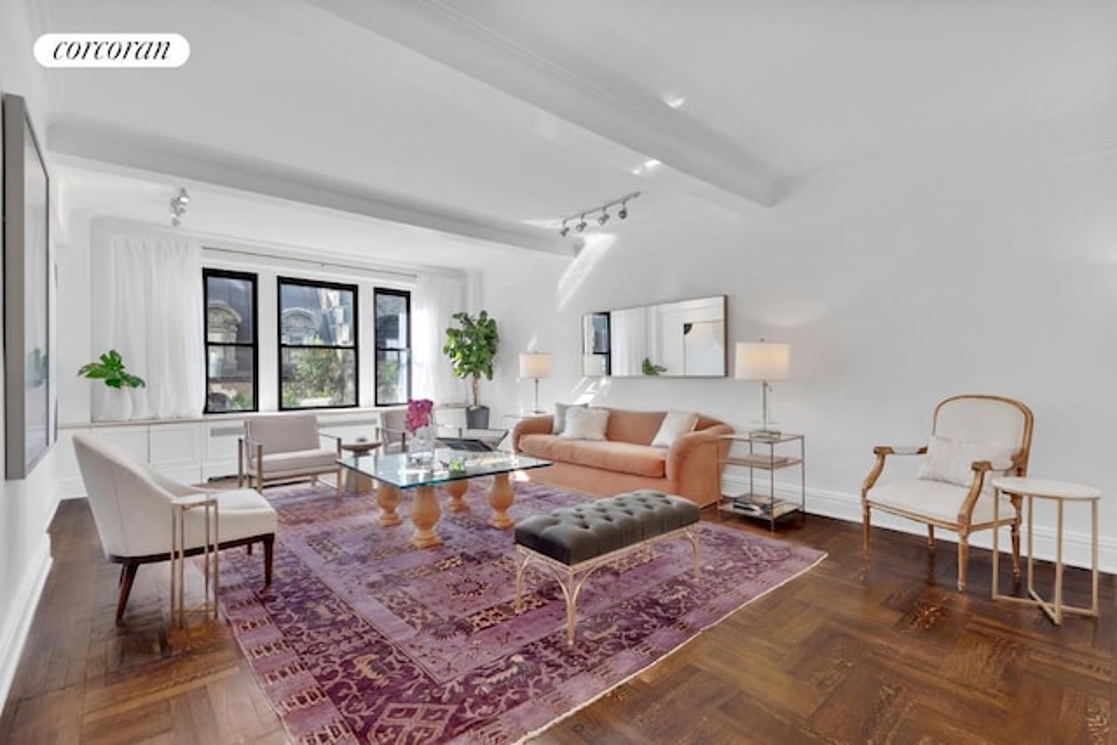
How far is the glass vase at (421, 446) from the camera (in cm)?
414.8
